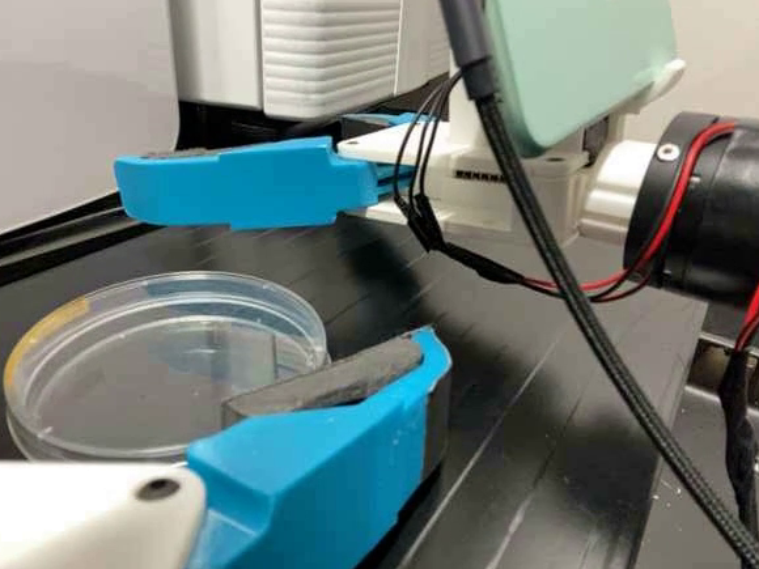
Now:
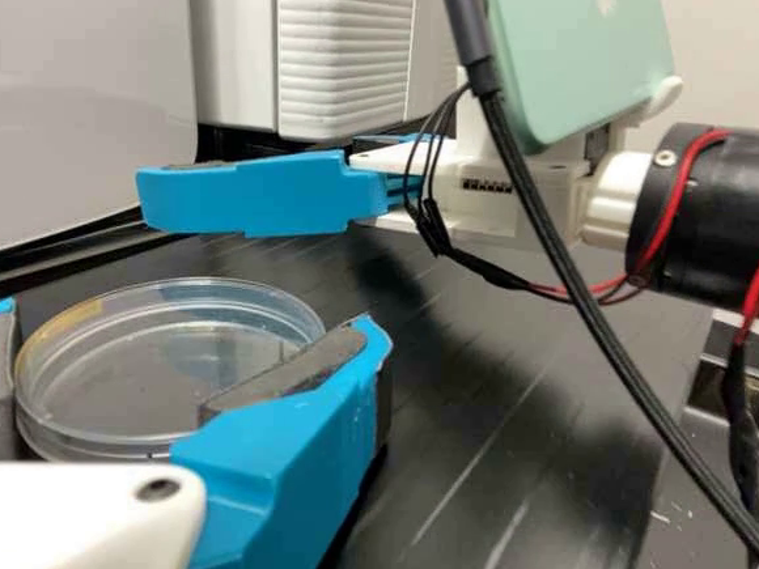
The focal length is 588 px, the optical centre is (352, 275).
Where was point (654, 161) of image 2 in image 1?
[657, 155]
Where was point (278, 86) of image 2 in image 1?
[262, 63]
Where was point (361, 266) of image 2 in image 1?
[351, 253]
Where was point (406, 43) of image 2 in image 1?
[396, 13]
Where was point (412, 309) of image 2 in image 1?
[405, 299]
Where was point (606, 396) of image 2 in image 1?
[602, 392]
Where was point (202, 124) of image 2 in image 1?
[183, 102]
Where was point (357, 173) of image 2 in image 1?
[346, 162]
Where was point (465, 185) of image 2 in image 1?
[458, 173]
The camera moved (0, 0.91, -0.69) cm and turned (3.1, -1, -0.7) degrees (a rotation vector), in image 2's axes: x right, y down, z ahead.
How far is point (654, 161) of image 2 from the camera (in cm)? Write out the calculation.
In image 1: (657, 155)
Lens distortion: small
With the camera's turn undone = (657, 155) rotated by (-3.1, 1, 0.7) degrees = (668, 191)
Parallax in y = 191 − 161 = 30 px
Pixels from centre = 191 − 275 = -84 px
Depth = (focal length × move down − pixels from centre × move ahead) / parallax = (588 × 0.91 − (-84) × (-0.69)) / 30 = (535.08 − 57.96) / 30 = 477.12 / 30 = 15.9 cm
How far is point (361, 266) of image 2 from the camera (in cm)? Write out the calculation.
In image 1: (351, 253)
Lens distortion: small
With the camera's turn undone = (351, 253) rotated by (-3.1, 1, 0.7) degrees = (361, 285)
Parallax in y = 285 − 266 = 19 px
Pixels from centre = 285 − 275 = 10 px
Depth = (focal length × move down − pixels from centre × move ahead) / parallax = (588 × 0.91 − 10 × (-0.69)) / 19 = (535.08 − (-6.9)) / 19 = 541.98 / 19 = 28.5 cm
